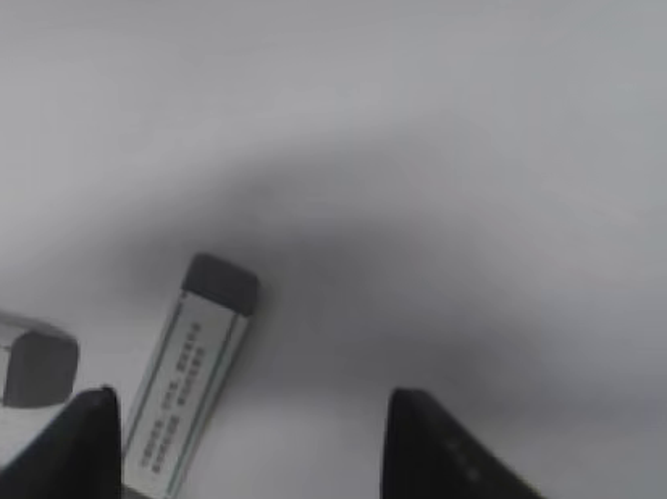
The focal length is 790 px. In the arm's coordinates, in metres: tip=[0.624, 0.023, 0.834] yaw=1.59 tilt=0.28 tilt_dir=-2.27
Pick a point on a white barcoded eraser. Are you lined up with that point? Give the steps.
White barcoded eraser: pixel (204, 331)
Where the gripper would land: (298, 351)
Offset right in the image ≈ -0.019 m
Offset up in the image ≈ 0.006 m
Image right, in the arm's axes = (cos(yaw), sin(yaw)) = (cos(1.59), sin(1.59)) = (-0.019, 1.000)
Image up, in the arm's axes = (-sin(yaw), cos(yaw)) = (-1.000, -0.019)
Move = offset right × image right + offset up × image up = -0.019 × (-0.019, 1.000) + 0.006 × (-1.000, -0.019) = (-0.006, -0.019) m
New position = tip + move = (0.624, 0.023) + (-0.006, -0.019) = (0.618, 0.004) m
Distance to move = √((-0.006)² + (-0.019)²) = 0.01992 m
Lined up (within 0.02 m)? 0.01992 < 0.02, so yes
